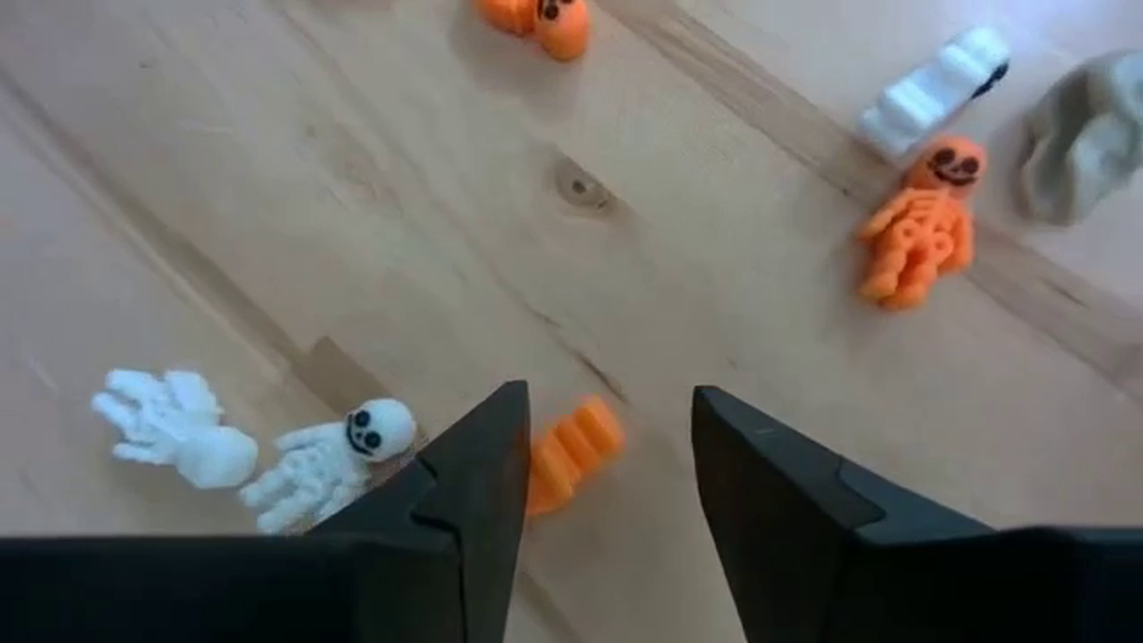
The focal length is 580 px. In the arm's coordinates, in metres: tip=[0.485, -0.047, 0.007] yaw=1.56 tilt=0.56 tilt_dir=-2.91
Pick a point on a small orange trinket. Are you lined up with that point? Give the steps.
Small orange trinket: pixel (572, 452)
Spot straight below the gripper: (624, 417)
Error right in the picture ≈ -0.010 m
Error up in the picture ≈ -0.006 m
Picture right, in the arm's axes = (cos(yaw), sin(yaw)) = (cos(1.56), sin(1.56)) = (0.011, 1.000)
Picture up, in the arm's axes = (-sin(yaw), cos(yaw)) = (-1.000, 0.011)
Move = error right × picture right + error up × picture up = -0.010 × (0.011, 1.000) + (-0.006) × (-1.000, 0.011) = (0.006, -0.010) m
New position = tip + move = (0.485, -0.047) + (0.006, -0.010) = (0.491, -0.057) m
Distance to move = √(0.006² + (-0.010)²) = 0.012 m
Lined up (within 0.02 m)? 0.012 < 0.02, so yes
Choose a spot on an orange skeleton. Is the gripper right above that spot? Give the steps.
Orange skeleton: pixel (920, 225)
Spot straight below the gripper: (624, 417)
Error right in the picture ≈ 0.058 m
Error up in the picture ≈ 0.036 m
Picture right, in the arm's axes = (cos(yaw), sin(yaw)) = (cos(1.56), sin(1.56)) = (0.011, 1.000)
Picture up, in the arm's axes = (-sin(yaw), cos(yaw)) = (-1.000, 0.011)
Move = error right × picture right + error up × picture up = 0.058 × (0.011, 1.000) + 0.036 × (-1.000, 0.011) = (-0.035, 0.058) m
New position = tip + move = (0.485, -0.047) + (-0.035, 0.058) = (0.450, 0.011) m
Distance to move = √((-0.035)² + 0.058²) = 0.068 m
Lined up (within 0.02 m)? 0.068 ≥ 0.02, so no
